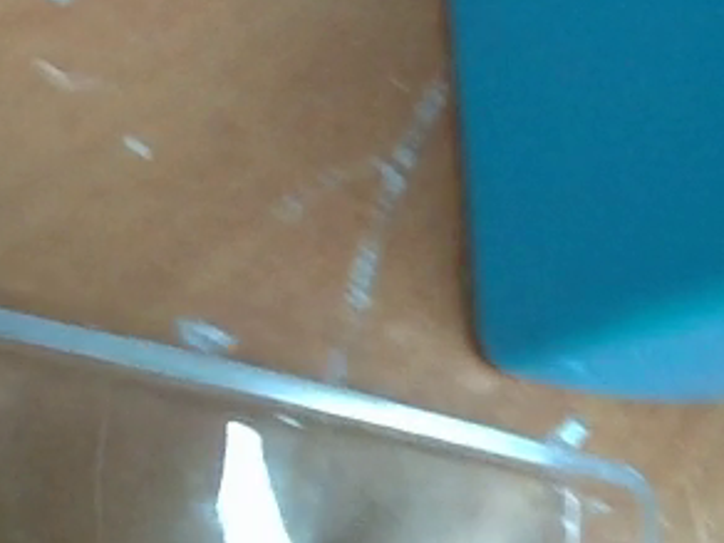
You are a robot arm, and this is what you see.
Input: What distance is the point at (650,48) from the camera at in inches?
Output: 4.3 inches
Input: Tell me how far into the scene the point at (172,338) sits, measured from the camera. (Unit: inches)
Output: 4.6 inches
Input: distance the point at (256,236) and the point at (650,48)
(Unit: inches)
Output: 2.1 inches
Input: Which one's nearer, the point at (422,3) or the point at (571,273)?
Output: the point at (571,273)
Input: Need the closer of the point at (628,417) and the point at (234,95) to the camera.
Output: the point at (234,95)
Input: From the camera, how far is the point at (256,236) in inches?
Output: 4.8 inches
